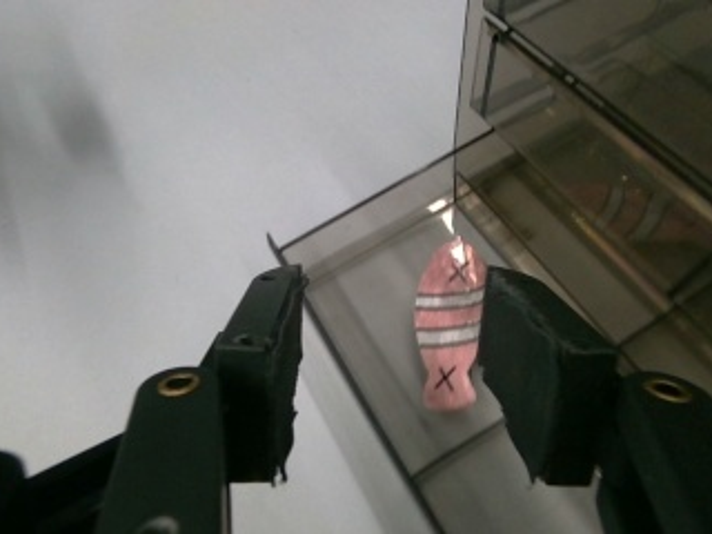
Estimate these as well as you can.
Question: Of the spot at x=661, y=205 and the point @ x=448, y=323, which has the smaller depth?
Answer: The spot at x=661, y=205

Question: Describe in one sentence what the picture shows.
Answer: Two dark gripper fingers reach over an open, see-through drawer holding a pink fish-shaped item with pale stripes and black X marks.

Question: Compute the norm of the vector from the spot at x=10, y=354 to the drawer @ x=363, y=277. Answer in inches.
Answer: 5.2 inches

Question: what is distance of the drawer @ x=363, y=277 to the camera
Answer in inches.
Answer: 6.6 inches

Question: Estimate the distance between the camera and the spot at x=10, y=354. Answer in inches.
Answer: 6.8 inches

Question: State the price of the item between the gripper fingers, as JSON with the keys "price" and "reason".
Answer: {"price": null, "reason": "The photo shows no price, so it can't be told."}

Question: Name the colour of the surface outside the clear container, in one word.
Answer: White

